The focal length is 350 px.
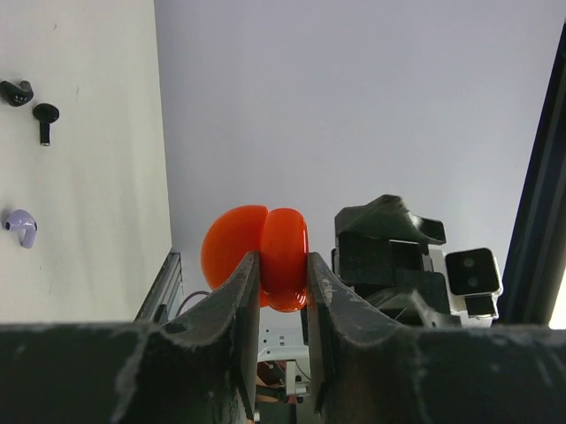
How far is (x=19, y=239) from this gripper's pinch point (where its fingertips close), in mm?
210

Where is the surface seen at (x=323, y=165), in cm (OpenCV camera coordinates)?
(8.3, -11.0, 83.0)

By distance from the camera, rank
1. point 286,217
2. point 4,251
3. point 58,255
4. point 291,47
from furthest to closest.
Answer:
point 291,47 > point 58,255 > point 4,251 > point 286,217

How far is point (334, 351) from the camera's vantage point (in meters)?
0.070

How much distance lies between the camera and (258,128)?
0.782 m

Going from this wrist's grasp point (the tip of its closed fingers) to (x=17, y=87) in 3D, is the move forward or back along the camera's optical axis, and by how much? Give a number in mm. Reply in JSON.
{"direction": "forward", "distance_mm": 80}

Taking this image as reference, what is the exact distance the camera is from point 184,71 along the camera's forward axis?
2.381 feet

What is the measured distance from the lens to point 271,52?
738 millimetres

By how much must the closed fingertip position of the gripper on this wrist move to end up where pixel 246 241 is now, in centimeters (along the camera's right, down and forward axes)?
(-1.6, -0.6, 0.3)

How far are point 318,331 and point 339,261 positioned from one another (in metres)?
0.185

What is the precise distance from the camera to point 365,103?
0.800 m

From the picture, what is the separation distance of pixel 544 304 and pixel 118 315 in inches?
99.79

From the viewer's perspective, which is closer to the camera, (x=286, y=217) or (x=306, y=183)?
(x=286, y=217)

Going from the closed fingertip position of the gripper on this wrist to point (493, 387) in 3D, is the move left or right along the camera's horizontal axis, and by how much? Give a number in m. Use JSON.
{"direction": "right", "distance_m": 0.021}

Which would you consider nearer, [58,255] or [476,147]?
[58,255]

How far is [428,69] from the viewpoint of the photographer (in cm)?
79.6

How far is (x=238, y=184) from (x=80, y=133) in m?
0.484

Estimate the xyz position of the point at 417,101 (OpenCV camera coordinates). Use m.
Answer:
(0.307, -0.262, 0.815)

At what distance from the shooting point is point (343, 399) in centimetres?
6.5

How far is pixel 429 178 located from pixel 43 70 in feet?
2.705

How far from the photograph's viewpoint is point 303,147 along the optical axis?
810 mm

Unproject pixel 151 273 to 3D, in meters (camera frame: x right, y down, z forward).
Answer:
(-0.241, 0.109, 0.604)

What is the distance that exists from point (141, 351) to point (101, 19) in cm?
47.0

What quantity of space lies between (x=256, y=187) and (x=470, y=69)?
22.90 inches

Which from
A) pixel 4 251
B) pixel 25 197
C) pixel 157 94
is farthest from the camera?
pixel 157 94

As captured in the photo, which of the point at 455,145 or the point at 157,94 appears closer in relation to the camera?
the point at 157,94

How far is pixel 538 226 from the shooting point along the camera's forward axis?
2.235 m
